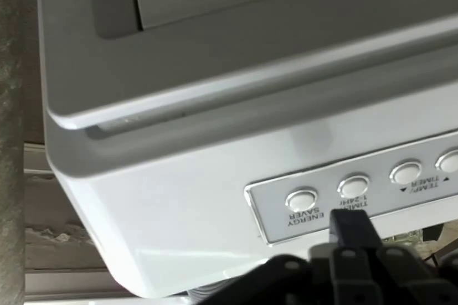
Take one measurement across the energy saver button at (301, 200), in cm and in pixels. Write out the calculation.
Physical span ≈ 1.4 cm
Edge pixels: (287, 205), (316, 196)
Span in pixels = √((316 − 287)² + (205 − 196)²) = 30 px
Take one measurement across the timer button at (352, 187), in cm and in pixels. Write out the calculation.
Physical span ≈ 1.5 cm
Edge pixels: (339, 192), (368, 182)
Span in pixels = √((368 − 339)² + (192 − 182)²) = 31 px
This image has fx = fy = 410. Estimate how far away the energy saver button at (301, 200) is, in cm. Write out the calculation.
Depth = focal length × physical span / span in pixels = 410 × 1.4 / 30 = 19.1 cm
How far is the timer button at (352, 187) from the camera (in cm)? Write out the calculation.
Depth = focal length × physical span / span in pixels = 410 × 1.5 / 31 = 19.8 cm
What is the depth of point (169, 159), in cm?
16.3
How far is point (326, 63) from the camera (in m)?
0.154
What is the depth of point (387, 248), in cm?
13.0
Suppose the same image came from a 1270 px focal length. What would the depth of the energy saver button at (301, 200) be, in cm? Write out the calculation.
Depth = focal length × physical span / span in pixels = 1270 × 1.4 / 30 = 59.3 cm
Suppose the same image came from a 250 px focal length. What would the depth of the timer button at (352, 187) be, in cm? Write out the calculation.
Depth = focal length × physical span / span in pixels = 250 × 1.5 / 31 = 12.1 cm
